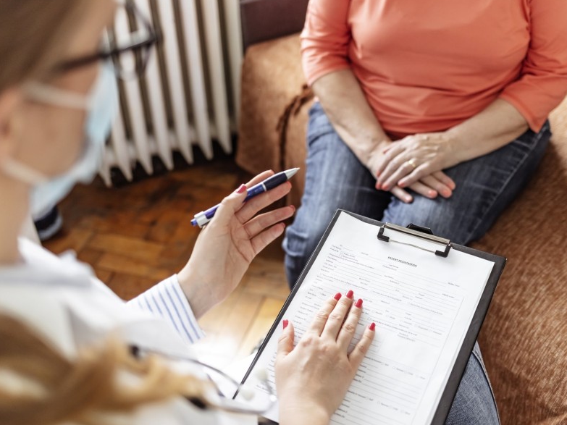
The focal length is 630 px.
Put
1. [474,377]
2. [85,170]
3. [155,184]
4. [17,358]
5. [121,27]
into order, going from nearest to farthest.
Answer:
[17,358] < [85,170] < [474,377] < [121,27] < [155,184]

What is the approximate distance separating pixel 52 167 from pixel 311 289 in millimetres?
433

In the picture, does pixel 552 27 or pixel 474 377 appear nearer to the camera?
pixel 474 377

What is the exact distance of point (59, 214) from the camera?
1802 mm

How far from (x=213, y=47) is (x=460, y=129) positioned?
831 mm

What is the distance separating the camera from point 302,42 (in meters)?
1.40

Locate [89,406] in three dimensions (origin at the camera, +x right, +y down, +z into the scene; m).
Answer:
(-0.13, 0.13, 0.44)

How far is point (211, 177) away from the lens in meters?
1.98

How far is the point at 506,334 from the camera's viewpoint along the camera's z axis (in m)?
1.08

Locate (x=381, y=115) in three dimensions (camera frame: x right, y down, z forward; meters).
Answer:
(0.21, -0.21, 1.32)

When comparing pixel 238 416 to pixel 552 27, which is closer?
pixel 238 416

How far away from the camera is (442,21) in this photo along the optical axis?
46.7 inches

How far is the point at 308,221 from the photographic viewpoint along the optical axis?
4.06 ft

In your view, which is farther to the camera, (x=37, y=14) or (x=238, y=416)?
(x=238, y=416)

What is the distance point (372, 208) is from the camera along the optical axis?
49.6 inches

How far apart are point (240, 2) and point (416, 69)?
655 mm

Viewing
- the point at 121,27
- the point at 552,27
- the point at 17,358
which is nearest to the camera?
the point at 17,358

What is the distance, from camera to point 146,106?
1977 mm

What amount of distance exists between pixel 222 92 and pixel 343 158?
2.28 feet

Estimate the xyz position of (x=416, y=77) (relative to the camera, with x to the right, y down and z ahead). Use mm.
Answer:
(267, -273, 1255)

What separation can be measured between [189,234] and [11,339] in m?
1.35

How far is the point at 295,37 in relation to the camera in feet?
5.78

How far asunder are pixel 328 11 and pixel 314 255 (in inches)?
24.6
